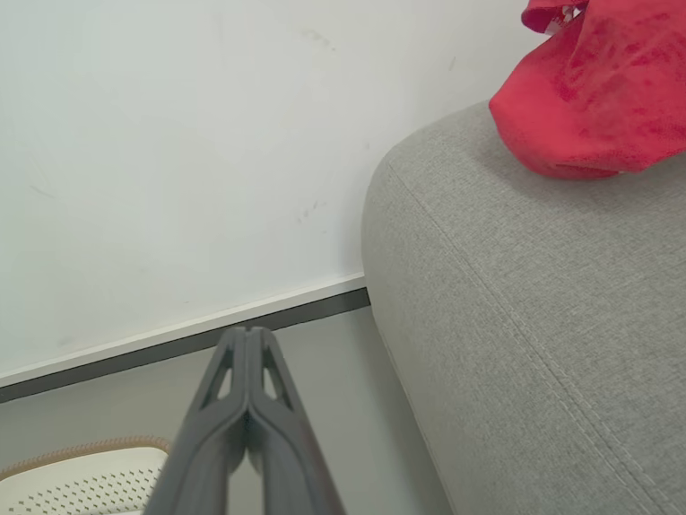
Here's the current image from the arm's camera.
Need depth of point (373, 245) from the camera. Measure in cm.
48.0 centimeters
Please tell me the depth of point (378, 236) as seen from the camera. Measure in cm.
45.9 centimeters
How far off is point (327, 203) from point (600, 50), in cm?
42.0 centimeters
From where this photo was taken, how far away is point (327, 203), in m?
0.684 meters
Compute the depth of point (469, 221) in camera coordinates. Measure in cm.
34.8 centimeters
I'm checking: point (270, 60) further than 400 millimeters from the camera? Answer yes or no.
yes
